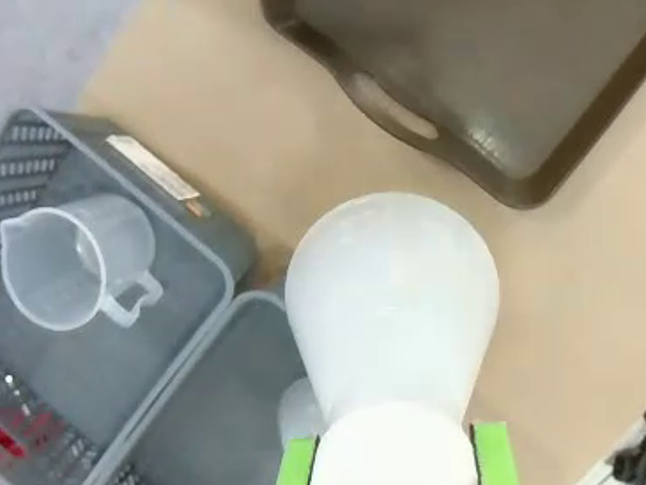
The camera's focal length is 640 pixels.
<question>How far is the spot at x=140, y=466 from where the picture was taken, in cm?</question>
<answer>61.4</answer>
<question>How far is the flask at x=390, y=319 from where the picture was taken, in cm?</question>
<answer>17.4</answer>
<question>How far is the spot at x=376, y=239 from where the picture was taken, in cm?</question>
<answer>20.9</answer>
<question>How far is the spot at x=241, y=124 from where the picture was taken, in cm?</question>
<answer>54.3</answer>
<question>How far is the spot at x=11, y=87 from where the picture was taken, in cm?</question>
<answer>152.1</answer>
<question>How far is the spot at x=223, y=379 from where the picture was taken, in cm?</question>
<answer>58.3</answer>
